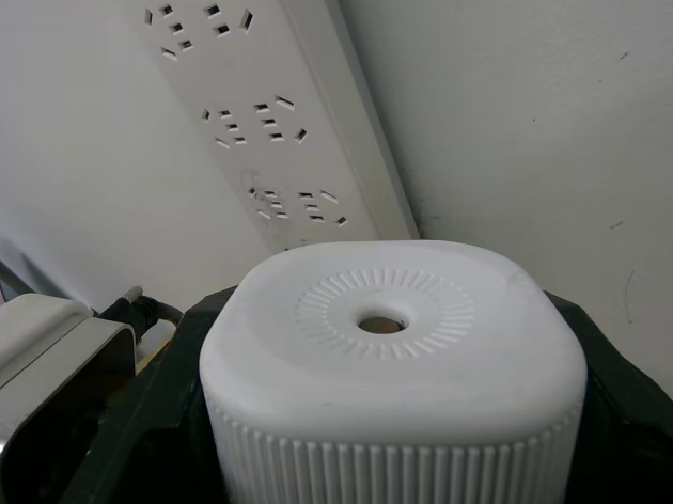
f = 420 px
Which is closest to the camera between the spot at (480, 124) and the spot at (623, 382)?
Answer:
the spot at (623, 382)
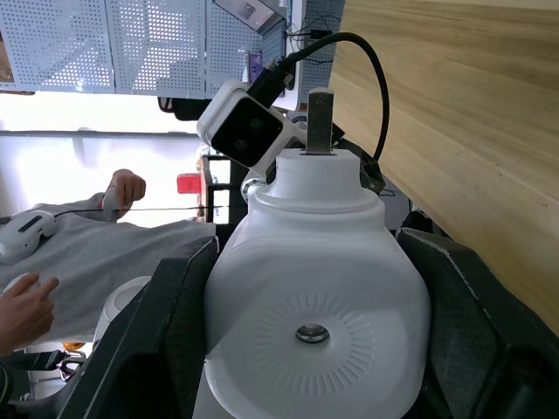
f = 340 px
Which is closest to the camera between the spot at (475, 82) and the spot at (368, 337)?
Answer:
the spot at (368, 337)
